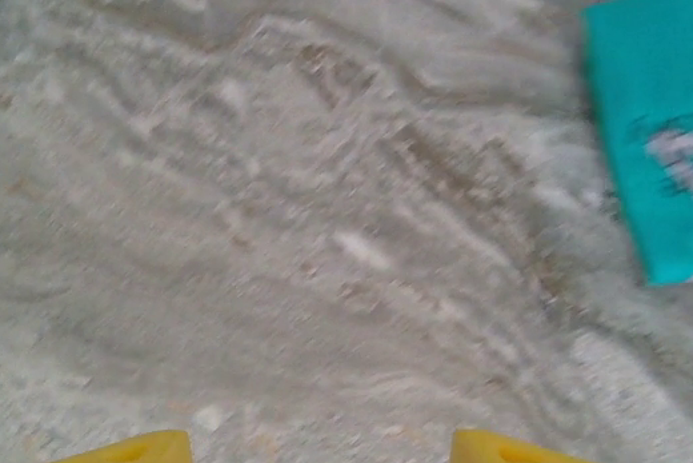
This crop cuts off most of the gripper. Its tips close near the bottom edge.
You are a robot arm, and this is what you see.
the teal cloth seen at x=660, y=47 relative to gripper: 239 mm to the right, 51 mm up, 328 mm forward
